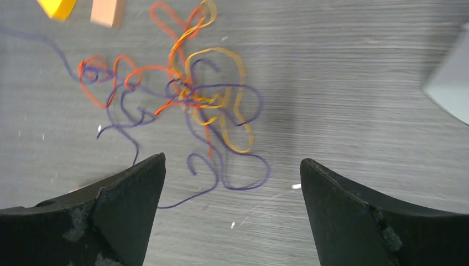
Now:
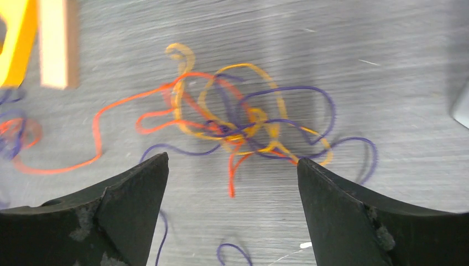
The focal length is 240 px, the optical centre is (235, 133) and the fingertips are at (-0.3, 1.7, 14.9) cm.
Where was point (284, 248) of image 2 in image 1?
[279, 188]
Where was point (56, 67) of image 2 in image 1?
[106, 7]
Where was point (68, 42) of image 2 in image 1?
out of view
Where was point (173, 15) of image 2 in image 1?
out of view
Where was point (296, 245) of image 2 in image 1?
[289, 185]
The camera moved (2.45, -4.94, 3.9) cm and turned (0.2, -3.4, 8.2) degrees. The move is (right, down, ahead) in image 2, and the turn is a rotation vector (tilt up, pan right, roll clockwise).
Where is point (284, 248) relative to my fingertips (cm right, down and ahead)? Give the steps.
Same point in image 1: (279, 188)
Lens distortion: small
With the camera's turn undone = (279, 188) rotated by (-0.2, 3.4, -8.2) degrees = (302, 182)
Parallax in y = 182 - 248 = -66 px
Pixels from centre = 182 - 133 = 49 px
Depth = (focal length · move down - pixels from centre · move ahead) / parallax = (240 · (-4.94) - 49 · 3.9) / (-66) = (-1185.6 - 191.1) / (-66) = -1376.7 / (-66) = 20.9 cm
Right of the camera = (x - centre x) · depth / focal length = (284 - 235) · 20.9 / 240 = 4.3 cm
Down from the camera = (y - centre y) · depth / focal length = (248 - 133) · 20.9 / 240 = 10.0 cm
Offset = (right, down, depth) - fingertips = (4.3, 10.0, 20.9) - (-0.3, 1.7, 14.9) = (4.6, 8.3, 6.0) cm
Between the fingers? no
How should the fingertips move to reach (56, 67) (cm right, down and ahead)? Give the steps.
Same point in image 1: (106, 7)
Lens distortion: small
With the camera's turn undone = (106, 7) rotated by (-0.2, 3.4, -8.2) degrees = (108, 30)
Parallax in x = 108 - 56 = 52 px
Pixels from centre = 108 - 235 = -127 px
Depth = (focal length · move right - pixels from centre · move ahead) / parallax = (240 · 2.45 - (-127) · 3.9) / 52 = (588 - (-495.3)) / 52 = 1083.3 / 52 = 20.8 cm
Right of the camera ≈ -15.8 cm
Down from the camera ≈ -5.8 cm
Offset = (right, down, depth) - fingertips = (-15.8, -5.8, 20.8) - (-0.3, 1.7, 14.9) = (-15.5, -7.5, 5.9) cm
Between the fingers? no
